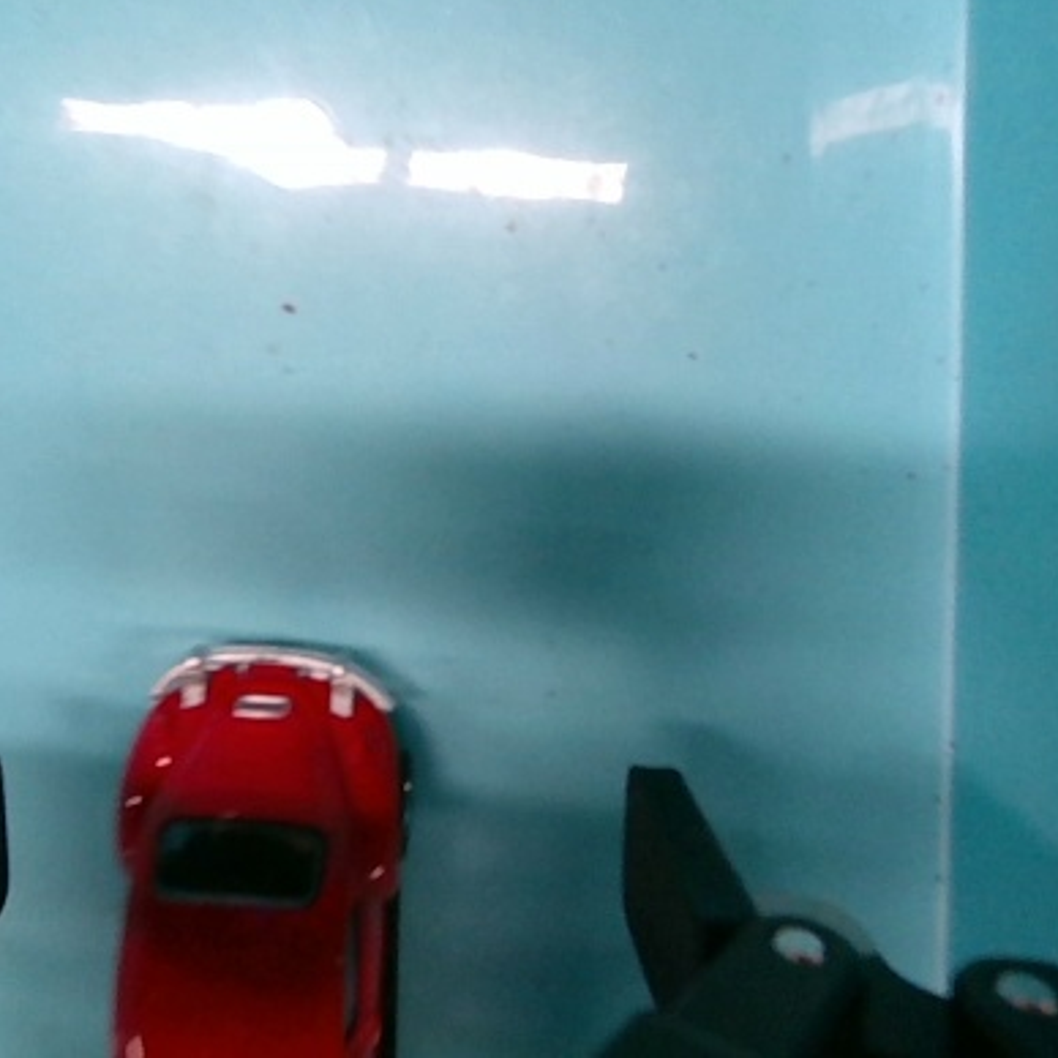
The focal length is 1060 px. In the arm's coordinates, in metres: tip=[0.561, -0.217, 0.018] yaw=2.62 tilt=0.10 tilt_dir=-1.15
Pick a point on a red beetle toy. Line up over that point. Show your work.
Red beetle toy: pixel (257, 852)
Spot straight below the gripper: (324, 791)
Gap right in the image ≈ -0.007 m
Gap up in the image ≈ -0.004 m
Image right, in the arm's axes = (cos(yaw), sin(yaw)) = (cos(2.62), sin(2.62)) = (-0.867, 0.498)
Image up, in the arm's axes = (-sin(yaw), cos(yaw)) = (-0.498, -0.867)
Move = gap right · image right + gap up · image up = -0.007 · (-0.867, 0.498) + (-0.004) · (-0.498, -0.867) = (0.008, 0.000) m
New position = tip + move = (0.561, -0.217) + (0.008, 0.000) = (0.569, -0.217) m
Length of the move = √(0.008² + 0.000²) = 0.008 m
Lined up before the move (within 0.02 m)? 0.008 < 0.02, so yes
